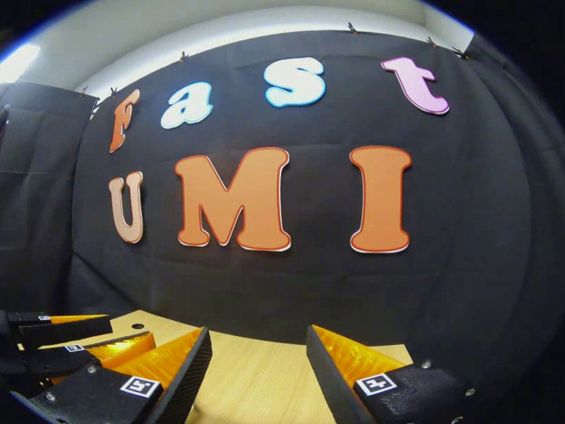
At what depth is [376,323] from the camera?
0.520m

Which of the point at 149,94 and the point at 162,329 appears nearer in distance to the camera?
the point at 162,329

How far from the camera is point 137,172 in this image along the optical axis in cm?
70.1

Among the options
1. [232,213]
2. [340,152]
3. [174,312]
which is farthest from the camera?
[174,312]

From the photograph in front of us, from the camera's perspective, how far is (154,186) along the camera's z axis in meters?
0.682

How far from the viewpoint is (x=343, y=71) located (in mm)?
523

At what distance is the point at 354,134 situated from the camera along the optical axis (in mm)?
529

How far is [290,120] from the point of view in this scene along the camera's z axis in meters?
0.567

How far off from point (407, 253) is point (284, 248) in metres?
0.329

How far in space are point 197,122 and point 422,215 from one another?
72.8cm

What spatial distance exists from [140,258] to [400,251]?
0.876 m

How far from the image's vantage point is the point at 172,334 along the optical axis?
589 millimetres

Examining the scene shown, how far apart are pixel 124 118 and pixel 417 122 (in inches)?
45.01

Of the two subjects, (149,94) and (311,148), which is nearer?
(311,148)

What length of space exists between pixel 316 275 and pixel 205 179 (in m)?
0.439

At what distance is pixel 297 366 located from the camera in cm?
47.6

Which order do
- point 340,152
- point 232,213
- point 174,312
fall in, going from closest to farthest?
point 340,152 < point 232,213 < point 174,312

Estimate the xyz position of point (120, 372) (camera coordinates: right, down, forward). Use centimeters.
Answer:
(-6.8, 7.8, 5.1)

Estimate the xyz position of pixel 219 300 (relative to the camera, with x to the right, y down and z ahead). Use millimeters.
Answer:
(-193, 314, 631)

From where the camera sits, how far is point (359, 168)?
0.529 m

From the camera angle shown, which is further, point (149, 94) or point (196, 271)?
point (149, 94)

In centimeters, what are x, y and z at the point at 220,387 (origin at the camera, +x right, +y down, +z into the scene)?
(-13.4, 47.9, 36.1)

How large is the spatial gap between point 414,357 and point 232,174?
87.2cm
